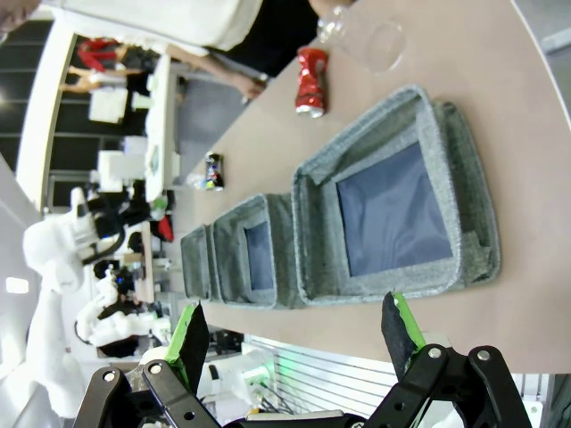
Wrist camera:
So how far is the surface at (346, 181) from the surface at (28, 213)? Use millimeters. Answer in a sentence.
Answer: The actual distance between the surface at (346, 181) and the surface at (28, 213) is close to 5351 millimeters.
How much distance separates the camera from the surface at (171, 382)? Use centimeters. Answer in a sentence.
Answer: The surface at (171, 382) appears at a camera distance of 8.6 centimeters.
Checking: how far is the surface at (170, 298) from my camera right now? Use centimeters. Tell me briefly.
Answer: The surface at (170, 298) sits 236.6 centimeters from the camera.
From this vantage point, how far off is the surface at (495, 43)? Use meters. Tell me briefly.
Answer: The surface at (495, 43) sits 0.286 meters from the camera.
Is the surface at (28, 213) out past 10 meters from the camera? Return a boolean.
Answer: false
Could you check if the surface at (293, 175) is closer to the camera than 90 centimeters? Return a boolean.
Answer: true
